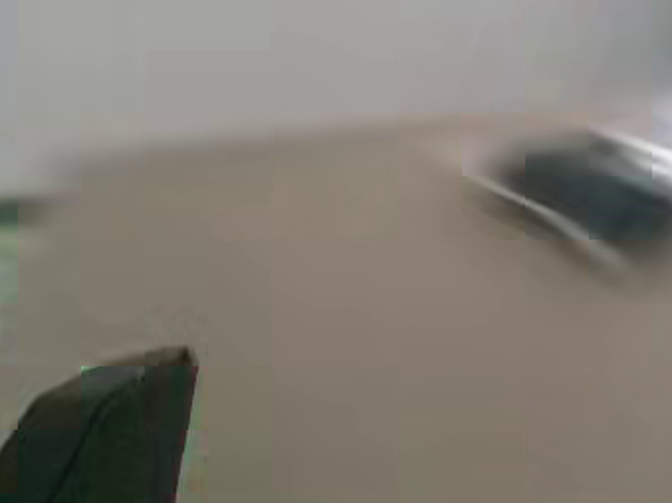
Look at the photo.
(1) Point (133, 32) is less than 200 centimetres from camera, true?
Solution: Yes
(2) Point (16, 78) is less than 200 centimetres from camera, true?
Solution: Yes
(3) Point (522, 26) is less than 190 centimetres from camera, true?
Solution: Yes
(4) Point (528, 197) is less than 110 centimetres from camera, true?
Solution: Yes
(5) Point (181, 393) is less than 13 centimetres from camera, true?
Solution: Yes
